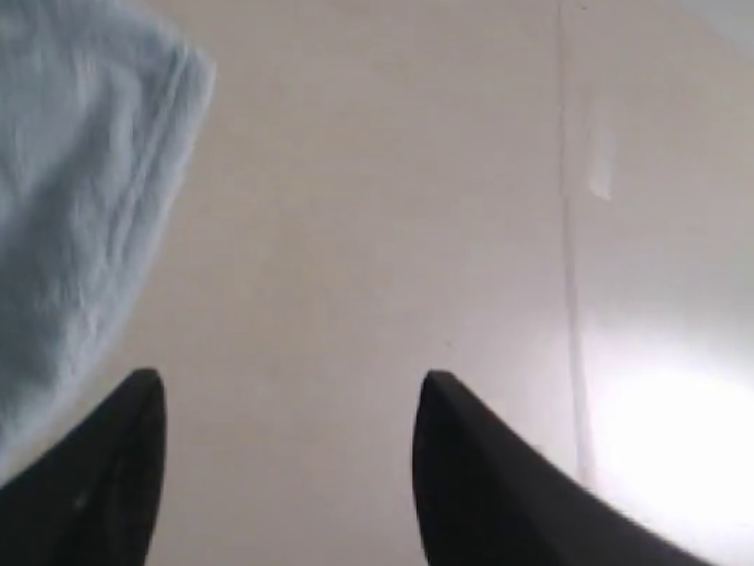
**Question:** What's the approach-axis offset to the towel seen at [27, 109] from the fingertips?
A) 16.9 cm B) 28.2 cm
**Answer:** A

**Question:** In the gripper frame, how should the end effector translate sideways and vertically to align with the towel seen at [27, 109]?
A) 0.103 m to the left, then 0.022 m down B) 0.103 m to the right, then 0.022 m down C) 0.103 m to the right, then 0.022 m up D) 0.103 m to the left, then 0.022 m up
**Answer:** D

